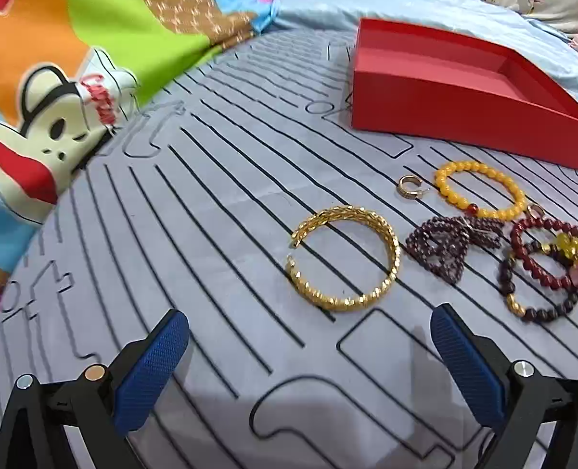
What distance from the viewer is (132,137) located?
0.235 metres

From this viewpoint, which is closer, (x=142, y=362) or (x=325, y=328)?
(x=142, y=362)

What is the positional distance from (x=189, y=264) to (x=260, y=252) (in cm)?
3.9

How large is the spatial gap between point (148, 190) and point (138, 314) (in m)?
0.094

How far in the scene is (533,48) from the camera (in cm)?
38.2

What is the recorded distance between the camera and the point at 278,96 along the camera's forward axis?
0.261 meters

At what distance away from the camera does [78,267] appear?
15.2 centimetres

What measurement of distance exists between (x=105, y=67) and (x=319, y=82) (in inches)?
9.71

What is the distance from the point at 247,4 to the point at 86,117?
0.396 meters

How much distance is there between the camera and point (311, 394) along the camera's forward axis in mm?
108

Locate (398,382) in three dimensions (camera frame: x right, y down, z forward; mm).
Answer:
(45, 62, 107)

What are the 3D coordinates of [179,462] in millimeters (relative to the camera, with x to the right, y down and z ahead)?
(-46, 94, 89)

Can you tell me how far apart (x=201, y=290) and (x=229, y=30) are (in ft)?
1.368

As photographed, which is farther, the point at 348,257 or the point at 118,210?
the point at 118,210

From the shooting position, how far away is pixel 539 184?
0.554ft

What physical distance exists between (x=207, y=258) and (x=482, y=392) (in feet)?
0.454

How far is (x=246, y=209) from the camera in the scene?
0.571 feet

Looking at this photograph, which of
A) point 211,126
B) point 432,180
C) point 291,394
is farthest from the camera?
point 211,126

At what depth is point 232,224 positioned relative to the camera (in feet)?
0.551

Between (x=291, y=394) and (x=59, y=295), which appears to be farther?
(x=59, y=295)

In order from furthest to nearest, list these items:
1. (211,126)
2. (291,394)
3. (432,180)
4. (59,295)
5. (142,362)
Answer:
(211,126) > (432,180) > (59,295) > (291,394) > (142,362)

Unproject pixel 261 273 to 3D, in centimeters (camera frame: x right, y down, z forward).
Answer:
(-1.4, 1.9, 14.7)

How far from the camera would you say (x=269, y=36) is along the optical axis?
1.395 feet
